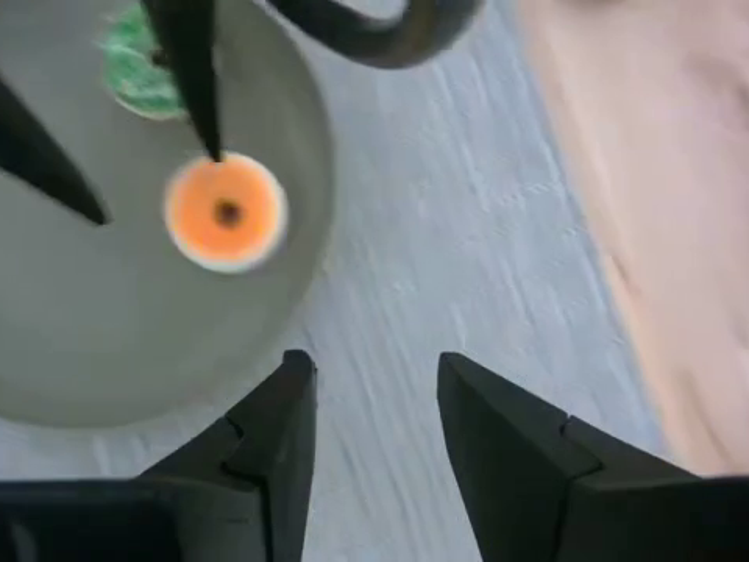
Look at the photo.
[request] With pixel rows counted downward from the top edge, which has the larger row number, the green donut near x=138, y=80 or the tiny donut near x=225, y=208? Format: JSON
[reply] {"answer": "the tiny donut"}
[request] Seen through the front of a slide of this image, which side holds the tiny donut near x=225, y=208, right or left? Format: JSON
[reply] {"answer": "left"}
